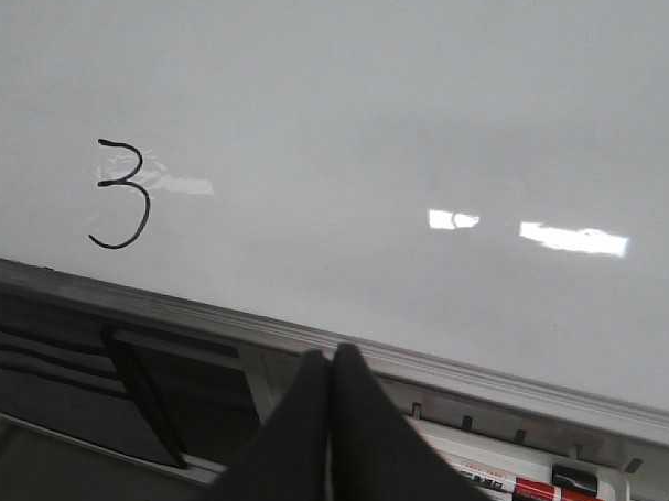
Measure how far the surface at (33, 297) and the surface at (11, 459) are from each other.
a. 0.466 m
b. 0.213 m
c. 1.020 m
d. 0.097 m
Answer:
c
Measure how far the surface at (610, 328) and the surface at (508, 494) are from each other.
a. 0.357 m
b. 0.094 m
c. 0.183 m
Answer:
c
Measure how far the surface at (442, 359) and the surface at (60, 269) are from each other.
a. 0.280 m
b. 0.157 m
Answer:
a
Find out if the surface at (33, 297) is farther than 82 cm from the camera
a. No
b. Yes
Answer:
a
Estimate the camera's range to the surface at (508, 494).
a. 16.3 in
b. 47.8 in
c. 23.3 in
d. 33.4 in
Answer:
a
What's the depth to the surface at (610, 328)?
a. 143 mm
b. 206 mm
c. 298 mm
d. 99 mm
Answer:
c
